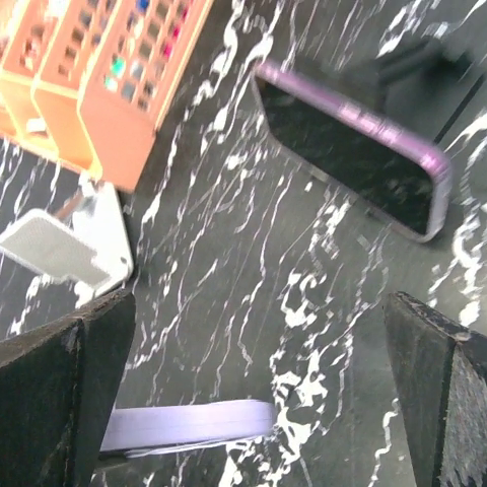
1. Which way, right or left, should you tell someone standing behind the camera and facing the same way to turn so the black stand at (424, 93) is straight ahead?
Right
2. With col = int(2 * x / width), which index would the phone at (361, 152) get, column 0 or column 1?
Column 1
